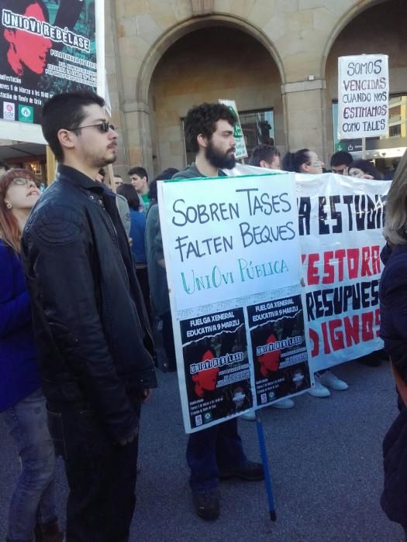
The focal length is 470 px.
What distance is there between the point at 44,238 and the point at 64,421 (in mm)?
667

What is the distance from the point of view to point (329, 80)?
11297 mm

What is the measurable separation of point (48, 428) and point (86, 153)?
112cm

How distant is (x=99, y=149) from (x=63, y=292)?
600mm

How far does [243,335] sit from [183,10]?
9.59 metres

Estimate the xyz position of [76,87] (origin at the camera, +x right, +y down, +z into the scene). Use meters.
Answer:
(-0.98, -1.41, 3.62)

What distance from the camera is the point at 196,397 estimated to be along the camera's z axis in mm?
2307

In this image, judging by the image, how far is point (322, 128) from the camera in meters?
9.68

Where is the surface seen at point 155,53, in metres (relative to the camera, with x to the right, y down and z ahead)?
(-1.05, -4.74, 10.28)

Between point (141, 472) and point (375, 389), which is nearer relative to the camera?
point (141, 472)

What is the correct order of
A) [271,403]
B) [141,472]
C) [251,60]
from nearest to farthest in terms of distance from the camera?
[271,403] < [141,472] < [251,60]

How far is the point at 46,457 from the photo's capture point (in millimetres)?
2088

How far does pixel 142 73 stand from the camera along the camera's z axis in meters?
10.2

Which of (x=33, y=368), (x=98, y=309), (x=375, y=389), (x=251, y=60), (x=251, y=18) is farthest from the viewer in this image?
(x=251, y=60)

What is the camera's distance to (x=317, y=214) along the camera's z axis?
3750mm

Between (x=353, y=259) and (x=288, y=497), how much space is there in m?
2.05

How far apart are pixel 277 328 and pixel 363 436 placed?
1.29 m

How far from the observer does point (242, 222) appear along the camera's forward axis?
7.89ft

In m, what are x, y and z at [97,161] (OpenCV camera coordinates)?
(-0.42, -0.43, 1.86)

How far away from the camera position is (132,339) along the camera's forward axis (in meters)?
1.75

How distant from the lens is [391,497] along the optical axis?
1.48 metres

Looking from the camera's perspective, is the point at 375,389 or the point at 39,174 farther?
the point at 39,174

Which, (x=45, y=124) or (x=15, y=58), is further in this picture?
(x=15, y=58)
